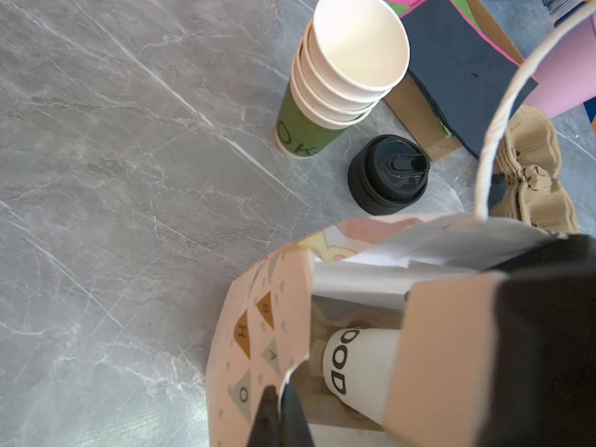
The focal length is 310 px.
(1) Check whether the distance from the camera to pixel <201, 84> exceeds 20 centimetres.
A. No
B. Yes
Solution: B
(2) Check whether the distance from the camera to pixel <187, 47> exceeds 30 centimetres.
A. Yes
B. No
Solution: A
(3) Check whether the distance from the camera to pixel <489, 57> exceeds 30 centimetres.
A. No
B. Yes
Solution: B
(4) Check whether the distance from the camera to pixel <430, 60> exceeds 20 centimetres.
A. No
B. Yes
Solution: B
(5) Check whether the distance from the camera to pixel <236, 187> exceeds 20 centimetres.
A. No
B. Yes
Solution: B
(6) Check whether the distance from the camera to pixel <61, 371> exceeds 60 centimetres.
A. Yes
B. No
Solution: B
